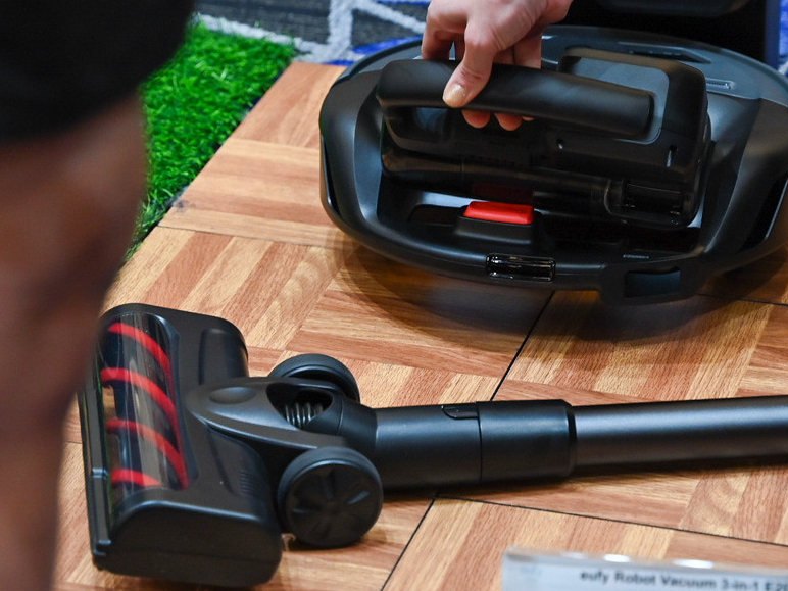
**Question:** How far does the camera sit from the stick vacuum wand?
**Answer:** about 1.21 metres

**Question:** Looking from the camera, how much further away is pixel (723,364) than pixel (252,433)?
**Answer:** about 0.21 metres

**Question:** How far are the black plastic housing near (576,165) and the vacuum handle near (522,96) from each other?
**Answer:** about 0.07 metres

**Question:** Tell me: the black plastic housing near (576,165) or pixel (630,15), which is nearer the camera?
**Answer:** the black plastic housing near (576,165)

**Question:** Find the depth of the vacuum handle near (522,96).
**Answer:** about 1.31 metres

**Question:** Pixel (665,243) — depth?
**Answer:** about 1.35 metres

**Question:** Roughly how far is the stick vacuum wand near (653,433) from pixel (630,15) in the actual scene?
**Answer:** about 0.51 metres

